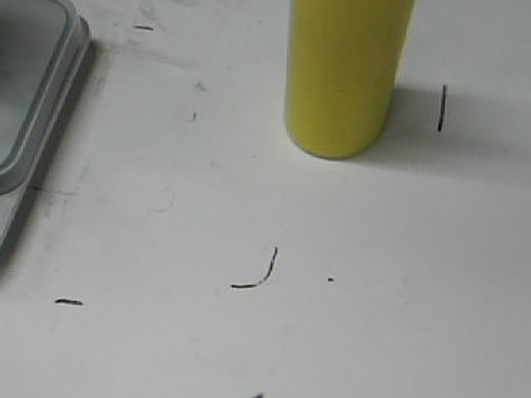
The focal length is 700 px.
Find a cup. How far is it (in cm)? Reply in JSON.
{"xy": [348, 7], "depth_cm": 30.5}
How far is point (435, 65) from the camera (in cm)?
47.0
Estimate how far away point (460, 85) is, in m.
0.462
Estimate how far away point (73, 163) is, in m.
0.442
